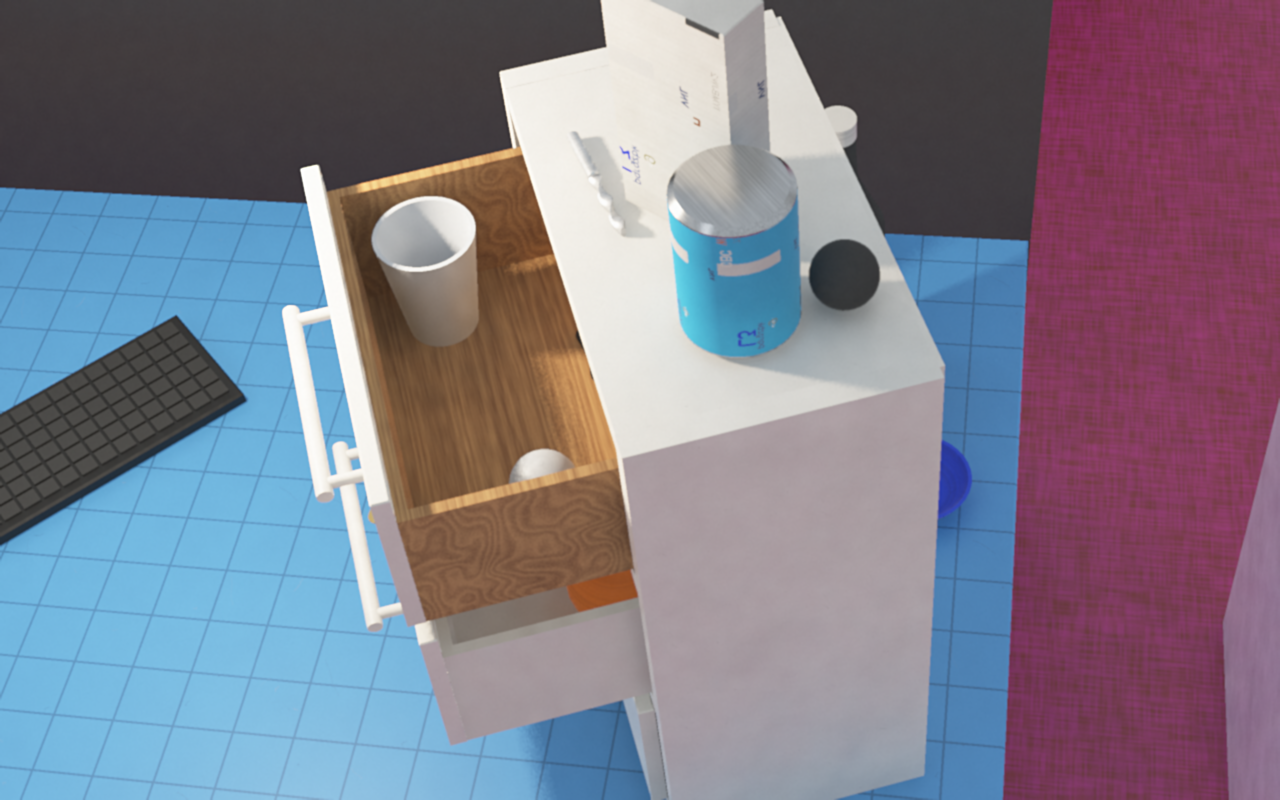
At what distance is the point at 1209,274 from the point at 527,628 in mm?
1613

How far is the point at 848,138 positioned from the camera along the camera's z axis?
1547 mm

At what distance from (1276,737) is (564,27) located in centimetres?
98.8

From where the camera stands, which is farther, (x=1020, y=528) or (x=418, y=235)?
(x=1020, y=528)

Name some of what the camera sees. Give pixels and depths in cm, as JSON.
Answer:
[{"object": "can", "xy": [736, 250], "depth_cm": 110.5}, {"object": "box", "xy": [684, 85], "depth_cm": 115.0}]

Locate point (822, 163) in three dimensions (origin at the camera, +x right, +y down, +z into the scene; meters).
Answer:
(0.117, -0.152, 1.280)

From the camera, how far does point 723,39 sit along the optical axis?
43.24 inches

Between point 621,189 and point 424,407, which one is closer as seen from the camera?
point 621,189

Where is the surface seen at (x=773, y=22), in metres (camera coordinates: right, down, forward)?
(0.092, -0.260, 1.373)

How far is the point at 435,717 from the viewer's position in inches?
62.35

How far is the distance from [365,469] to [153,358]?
0.725 metres

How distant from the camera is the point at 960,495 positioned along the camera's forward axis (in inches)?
65.37

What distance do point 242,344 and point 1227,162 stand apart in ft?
5.021

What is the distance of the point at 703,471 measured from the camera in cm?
116.7

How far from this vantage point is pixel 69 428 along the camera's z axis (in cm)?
179.0

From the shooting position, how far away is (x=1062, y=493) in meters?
2.439

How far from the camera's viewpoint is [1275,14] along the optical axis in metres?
2.969

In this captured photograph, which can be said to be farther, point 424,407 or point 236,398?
point 236,398
